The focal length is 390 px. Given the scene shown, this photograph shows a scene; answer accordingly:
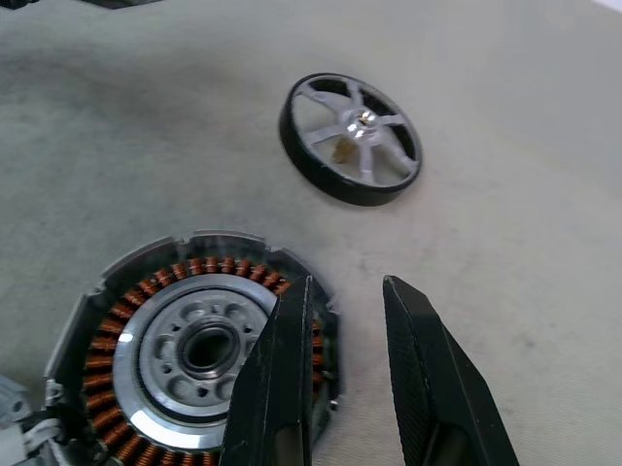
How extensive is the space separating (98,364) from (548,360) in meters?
0.172

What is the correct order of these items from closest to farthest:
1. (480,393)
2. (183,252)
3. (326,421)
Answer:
(480,393)
(326,421)
(183,252)

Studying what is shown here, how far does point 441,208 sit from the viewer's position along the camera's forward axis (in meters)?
0.212

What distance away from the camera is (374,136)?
20.4 cm

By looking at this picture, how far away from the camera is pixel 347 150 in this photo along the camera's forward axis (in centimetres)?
21.6

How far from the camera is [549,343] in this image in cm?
16.6

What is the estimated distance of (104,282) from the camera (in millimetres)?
129

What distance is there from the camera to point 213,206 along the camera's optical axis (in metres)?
0.191

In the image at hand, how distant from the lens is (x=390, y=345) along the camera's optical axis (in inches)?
3.61

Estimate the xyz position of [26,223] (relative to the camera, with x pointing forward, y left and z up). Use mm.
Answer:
(170, 126, 3)

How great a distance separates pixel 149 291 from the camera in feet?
0.437

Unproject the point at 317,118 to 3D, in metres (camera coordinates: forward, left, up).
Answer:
(0.225, -0.006, 0.066)

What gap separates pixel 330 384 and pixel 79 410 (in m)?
0.075

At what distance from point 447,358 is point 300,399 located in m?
0.028

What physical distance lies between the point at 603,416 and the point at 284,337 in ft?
0.488

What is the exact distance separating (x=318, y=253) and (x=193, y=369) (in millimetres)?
81

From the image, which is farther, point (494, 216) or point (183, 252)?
point (494, 216)

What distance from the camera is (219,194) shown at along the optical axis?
0.197 meters

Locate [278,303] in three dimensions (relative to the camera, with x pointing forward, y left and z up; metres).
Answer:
(0.086, 0.006, -0.016)

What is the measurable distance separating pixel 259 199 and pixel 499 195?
140 mm

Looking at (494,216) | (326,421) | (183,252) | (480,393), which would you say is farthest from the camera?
(494,216)

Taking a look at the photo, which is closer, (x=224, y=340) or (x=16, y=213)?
(x=224, y=340)

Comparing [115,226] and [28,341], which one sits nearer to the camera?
[28,341]
